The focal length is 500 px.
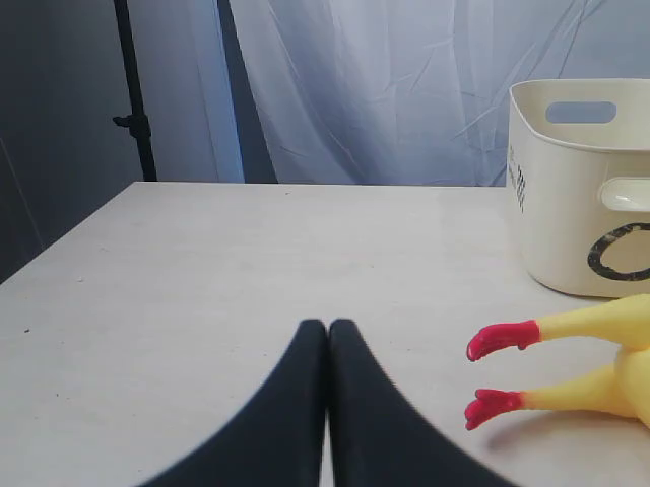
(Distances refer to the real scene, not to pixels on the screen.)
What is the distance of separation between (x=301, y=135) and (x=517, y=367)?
26.51 inches

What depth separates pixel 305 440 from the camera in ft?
0.227

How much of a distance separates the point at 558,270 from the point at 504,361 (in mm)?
111

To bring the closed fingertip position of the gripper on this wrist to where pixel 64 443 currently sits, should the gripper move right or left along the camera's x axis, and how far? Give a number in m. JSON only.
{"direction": "left", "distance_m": 0.179}

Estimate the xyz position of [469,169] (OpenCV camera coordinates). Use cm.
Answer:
(24.3, -8.5, 83.5)

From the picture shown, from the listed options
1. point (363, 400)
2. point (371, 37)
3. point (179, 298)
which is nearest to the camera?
point (363, 400)

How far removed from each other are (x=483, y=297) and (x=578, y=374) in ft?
0.351

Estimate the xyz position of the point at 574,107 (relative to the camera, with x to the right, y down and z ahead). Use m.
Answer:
(0.346, -0.157, 0.697)

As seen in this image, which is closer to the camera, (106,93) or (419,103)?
(419,103)

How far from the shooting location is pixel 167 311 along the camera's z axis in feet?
1.549

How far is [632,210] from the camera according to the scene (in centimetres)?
39.2

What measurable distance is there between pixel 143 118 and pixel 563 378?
0.706m

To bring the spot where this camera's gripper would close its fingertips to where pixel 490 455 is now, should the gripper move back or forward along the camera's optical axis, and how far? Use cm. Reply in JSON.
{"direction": "forward", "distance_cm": 19.9}

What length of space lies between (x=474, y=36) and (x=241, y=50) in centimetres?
41.5

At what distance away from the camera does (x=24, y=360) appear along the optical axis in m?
0.423

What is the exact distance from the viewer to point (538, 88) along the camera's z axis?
23.18 inches

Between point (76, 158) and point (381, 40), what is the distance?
2.839ft

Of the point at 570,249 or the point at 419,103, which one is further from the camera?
the point at 419,103

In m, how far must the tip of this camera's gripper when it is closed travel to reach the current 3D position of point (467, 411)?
0.229

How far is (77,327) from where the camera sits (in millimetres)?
460

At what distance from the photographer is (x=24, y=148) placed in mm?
1297

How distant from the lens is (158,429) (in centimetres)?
35.2

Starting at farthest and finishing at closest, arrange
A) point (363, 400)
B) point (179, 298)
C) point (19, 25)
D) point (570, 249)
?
1. point (19, 25)
2. point (179, 298)
3. point (570, 249)
4. point (363, 400)

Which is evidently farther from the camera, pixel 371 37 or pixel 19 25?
pixel 19 25

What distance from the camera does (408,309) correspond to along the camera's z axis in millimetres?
452

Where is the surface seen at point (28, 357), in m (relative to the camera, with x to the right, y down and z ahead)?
(-0.249, 0.116, 0.427)

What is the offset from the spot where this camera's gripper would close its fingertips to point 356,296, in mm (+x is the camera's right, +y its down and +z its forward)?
(30, 40, 354)
